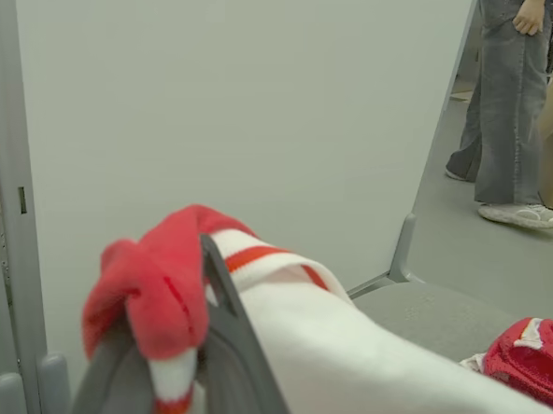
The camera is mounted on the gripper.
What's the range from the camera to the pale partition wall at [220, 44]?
Approximately 24.2 in.
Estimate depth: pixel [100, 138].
Approximately 20.9 in.
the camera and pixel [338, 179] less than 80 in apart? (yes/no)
Yes.
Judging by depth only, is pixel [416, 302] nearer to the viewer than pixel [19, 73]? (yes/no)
No.
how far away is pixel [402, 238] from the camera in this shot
Approximately 45.9 in.
